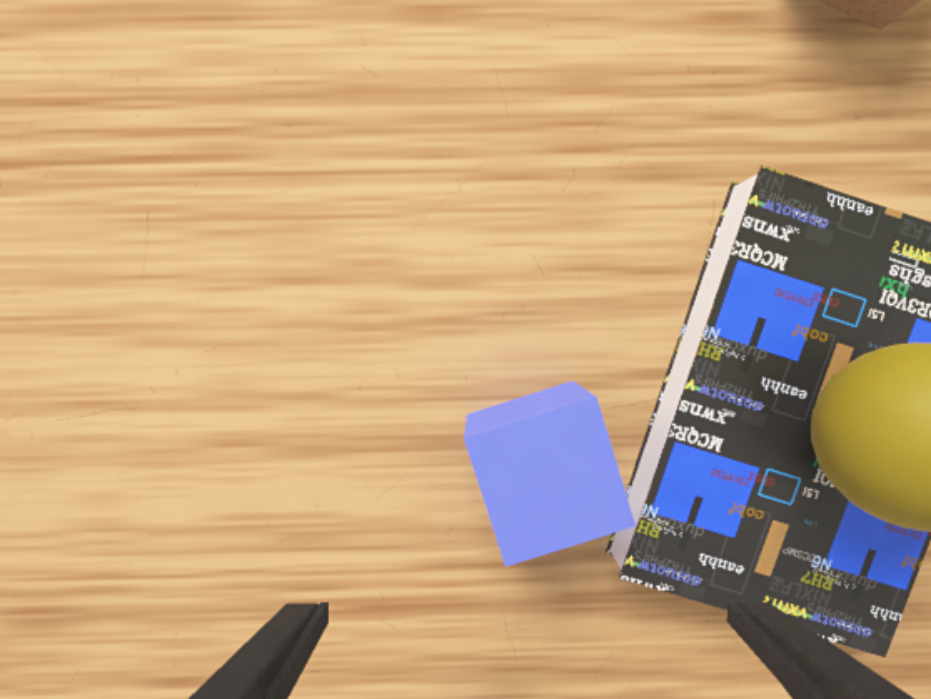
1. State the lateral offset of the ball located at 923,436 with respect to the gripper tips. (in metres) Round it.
right 0.13 m
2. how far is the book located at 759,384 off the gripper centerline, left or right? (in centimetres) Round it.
right 11 cm
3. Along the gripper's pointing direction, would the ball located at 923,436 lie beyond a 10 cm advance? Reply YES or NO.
NO
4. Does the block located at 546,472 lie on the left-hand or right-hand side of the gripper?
right
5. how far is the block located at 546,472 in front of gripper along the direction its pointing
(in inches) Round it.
4 in
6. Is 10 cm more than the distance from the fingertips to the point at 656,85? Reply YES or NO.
NO
